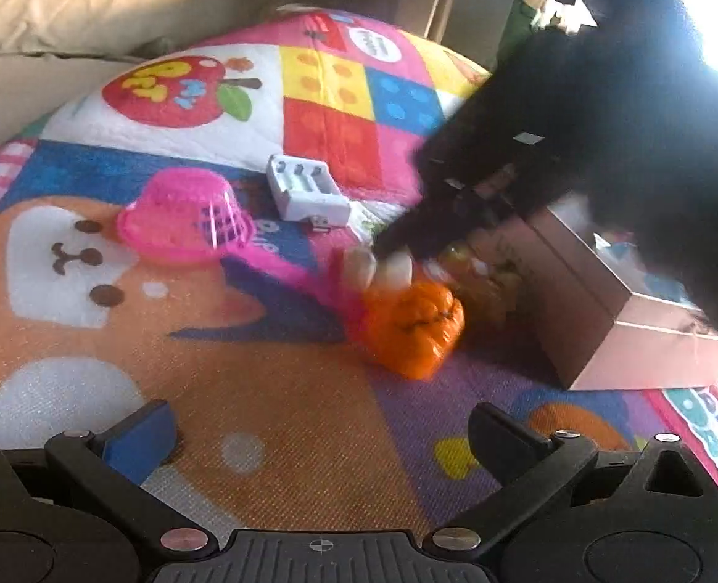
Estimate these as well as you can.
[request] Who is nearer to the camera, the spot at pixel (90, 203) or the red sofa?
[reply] Can't see any red sofa
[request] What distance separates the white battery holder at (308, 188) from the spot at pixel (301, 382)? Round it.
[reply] 18 cm
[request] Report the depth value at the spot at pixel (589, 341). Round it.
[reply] 23 cm
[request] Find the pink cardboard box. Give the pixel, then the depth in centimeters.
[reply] (609, 312), 22 cm
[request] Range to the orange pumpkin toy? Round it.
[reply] 20 cm
